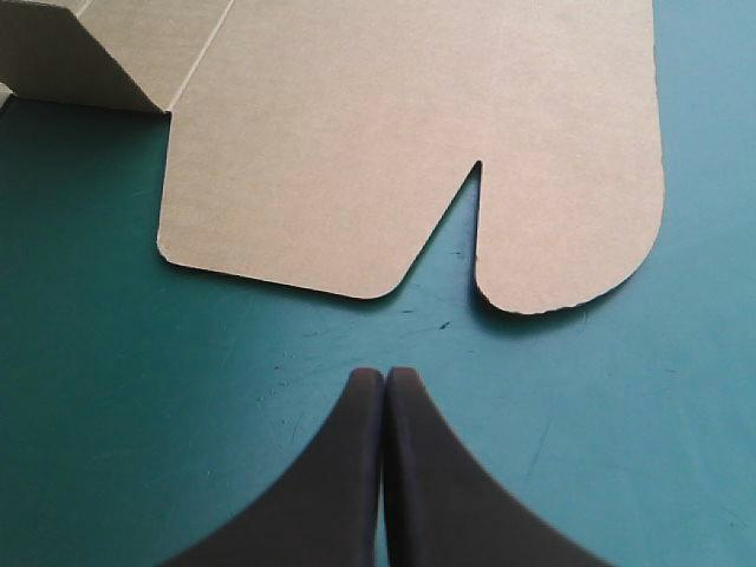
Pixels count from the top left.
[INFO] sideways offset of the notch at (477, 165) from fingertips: Right by 4.9 centimetres
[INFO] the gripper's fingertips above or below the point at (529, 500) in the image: Above
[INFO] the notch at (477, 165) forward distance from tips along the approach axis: 19.0 centimetres
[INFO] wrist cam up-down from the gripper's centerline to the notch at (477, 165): Up by 1.1 centimetres
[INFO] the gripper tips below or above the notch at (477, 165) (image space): Below
